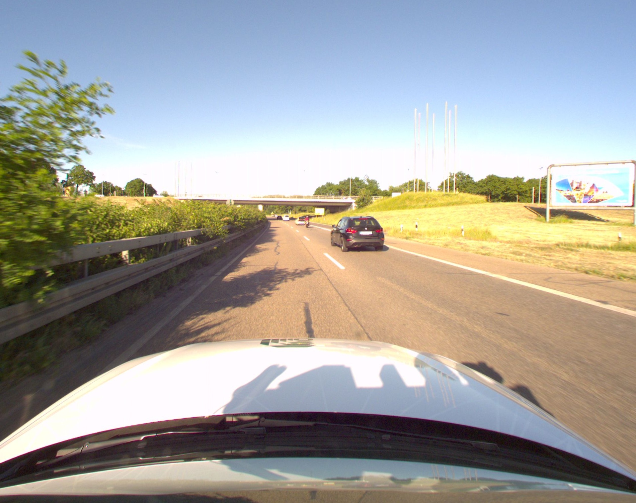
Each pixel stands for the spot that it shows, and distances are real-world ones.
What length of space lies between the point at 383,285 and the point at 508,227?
4129 centimetres

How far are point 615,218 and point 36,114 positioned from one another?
6667 centimetres

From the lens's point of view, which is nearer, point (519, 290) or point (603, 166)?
point (519, 290)

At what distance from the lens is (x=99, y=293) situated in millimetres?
4091

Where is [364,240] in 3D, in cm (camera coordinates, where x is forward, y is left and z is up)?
(1289, -172, 49)

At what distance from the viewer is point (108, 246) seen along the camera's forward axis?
14.9 feet

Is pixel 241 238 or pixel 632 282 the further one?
pixel 241 238

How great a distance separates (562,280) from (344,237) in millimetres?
7051

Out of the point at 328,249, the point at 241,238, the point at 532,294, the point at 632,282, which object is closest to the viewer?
the point at 532,294

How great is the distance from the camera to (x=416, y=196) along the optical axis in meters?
67.1

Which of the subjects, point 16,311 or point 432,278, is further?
point 432,278

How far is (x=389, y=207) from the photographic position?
219 feet

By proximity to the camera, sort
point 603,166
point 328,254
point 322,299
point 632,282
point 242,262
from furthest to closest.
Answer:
point 603,166 → point 328,254 → point 242,262 → point 632,282 → point 322,299

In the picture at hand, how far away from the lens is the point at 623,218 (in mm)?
51587

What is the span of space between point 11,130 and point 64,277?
69.9 inches

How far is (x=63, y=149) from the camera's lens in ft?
9.14

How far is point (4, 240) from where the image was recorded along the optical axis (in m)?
2.49

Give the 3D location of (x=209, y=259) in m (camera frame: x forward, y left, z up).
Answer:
(9.77, 3.42, -0.23)

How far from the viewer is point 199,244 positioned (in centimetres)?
923

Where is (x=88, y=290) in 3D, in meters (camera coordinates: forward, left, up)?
(3.85, 2.92, -0.49)

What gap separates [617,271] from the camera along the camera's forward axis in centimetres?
872

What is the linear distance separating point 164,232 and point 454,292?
634 cm

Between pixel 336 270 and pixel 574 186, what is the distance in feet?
164
